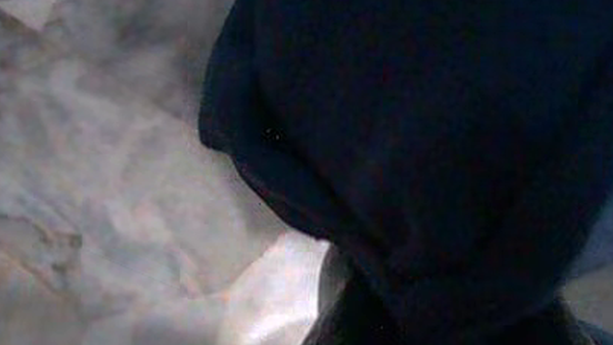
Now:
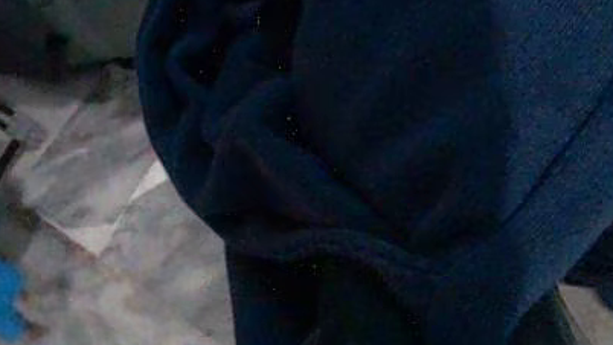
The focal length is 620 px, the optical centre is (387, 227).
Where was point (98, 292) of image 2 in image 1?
[46, 72]
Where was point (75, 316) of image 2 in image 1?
[26, 99]
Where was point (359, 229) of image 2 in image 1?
moved
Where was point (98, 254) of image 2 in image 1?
[39, 29]
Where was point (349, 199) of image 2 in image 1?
moved
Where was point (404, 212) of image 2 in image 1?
moved
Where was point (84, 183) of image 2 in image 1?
out of view
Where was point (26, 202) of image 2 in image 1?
out of view
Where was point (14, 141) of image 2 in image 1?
out of view
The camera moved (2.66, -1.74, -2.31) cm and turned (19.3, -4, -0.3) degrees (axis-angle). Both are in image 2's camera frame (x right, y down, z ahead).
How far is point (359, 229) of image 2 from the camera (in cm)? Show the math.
Same point in image 1: it moved, so can't triangulate
Depth ≈ 7.6 cm
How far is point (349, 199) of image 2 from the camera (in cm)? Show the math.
Same point in image 1: it moved, so can't triangulate
Depth ≈ 8.0 cm
